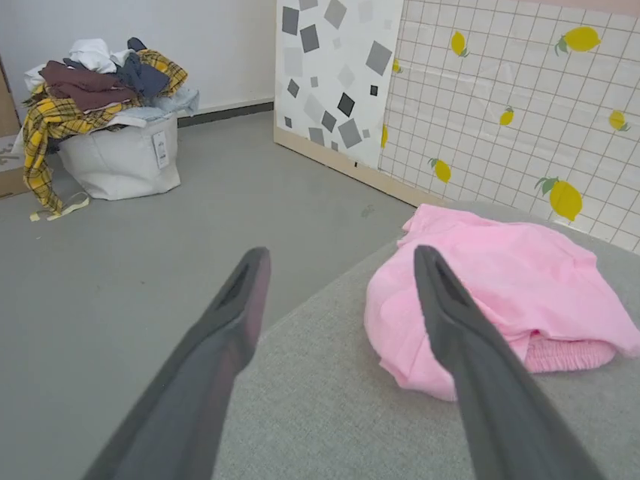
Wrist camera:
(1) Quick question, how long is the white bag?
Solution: 32.5 cm
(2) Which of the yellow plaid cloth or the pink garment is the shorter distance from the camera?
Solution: the pink garment
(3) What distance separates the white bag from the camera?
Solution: 110.6 cm
